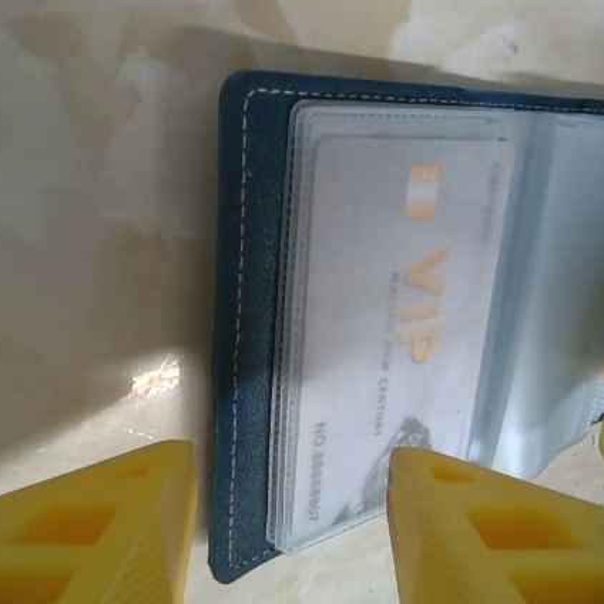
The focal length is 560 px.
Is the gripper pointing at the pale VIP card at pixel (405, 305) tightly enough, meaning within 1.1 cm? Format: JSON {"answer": false}
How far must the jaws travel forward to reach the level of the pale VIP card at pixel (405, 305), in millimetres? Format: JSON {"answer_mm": 36}
